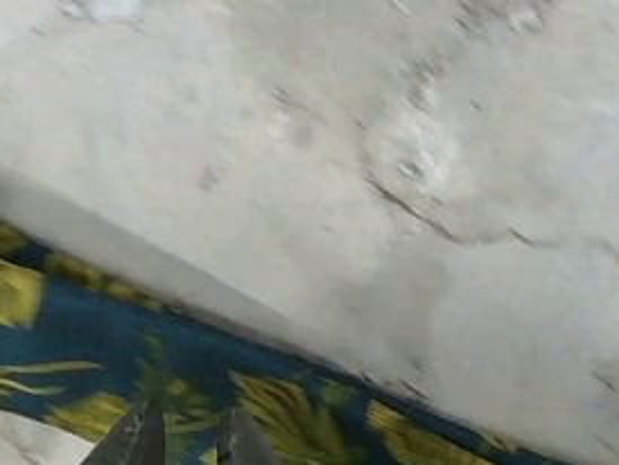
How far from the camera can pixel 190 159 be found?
0.558 feet

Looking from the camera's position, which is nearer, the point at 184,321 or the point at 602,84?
the point at 602,84

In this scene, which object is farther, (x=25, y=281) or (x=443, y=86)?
(x=25, y=281)

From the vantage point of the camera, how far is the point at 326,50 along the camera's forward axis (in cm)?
15.5

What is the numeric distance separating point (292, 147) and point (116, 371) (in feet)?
0.20

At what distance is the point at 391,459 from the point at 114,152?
8.1 centimetres

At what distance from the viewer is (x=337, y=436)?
0.536ft

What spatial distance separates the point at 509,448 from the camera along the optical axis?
0.510 feet

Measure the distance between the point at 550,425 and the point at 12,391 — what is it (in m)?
0.12

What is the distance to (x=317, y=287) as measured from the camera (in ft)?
0.54

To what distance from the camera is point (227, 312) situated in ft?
0.57

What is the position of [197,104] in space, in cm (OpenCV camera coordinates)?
(-2.1, -2.4, 16.7)

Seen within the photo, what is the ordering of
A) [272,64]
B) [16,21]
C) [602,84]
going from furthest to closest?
[16,21] > [272,64] > [602,84]

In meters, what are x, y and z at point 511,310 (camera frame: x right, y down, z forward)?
(0.033, 0.013, 0.151)

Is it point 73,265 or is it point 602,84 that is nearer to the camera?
point 602,84

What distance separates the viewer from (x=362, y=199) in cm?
15.8

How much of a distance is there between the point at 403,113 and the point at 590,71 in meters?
0.03

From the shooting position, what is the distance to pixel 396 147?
154mm

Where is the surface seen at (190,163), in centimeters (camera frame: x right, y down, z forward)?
(-2.3, -1.3, 17.0)

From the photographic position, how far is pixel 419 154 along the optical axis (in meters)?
0.15

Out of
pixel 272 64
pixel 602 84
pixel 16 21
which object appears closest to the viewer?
pixel 602 84
